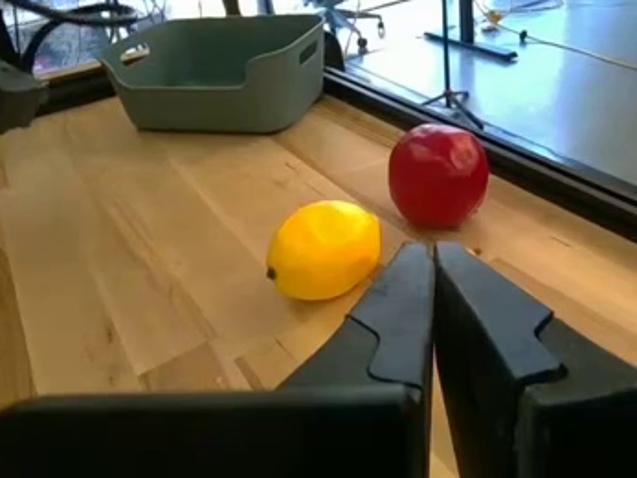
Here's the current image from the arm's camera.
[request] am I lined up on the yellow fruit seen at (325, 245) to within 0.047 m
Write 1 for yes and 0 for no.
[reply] 0
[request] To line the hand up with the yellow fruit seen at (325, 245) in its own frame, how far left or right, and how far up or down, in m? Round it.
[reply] Move the gripper 0.04 m to the left and 0.10 m down.
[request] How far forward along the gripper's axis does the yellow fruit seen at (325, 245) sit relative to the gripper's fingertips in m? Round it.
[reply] Approximately 0.19 m.
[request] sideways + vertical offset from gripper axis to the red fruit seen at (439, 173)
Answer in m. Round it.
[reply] The in-plane displacement from the gripper axis to the red fruit seen at (439, 173) amounts to 0.02 m to the right and 0.08 m down.
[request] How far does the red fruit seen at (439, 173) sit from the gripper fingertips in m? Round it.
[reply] Looks like 0.26 m.
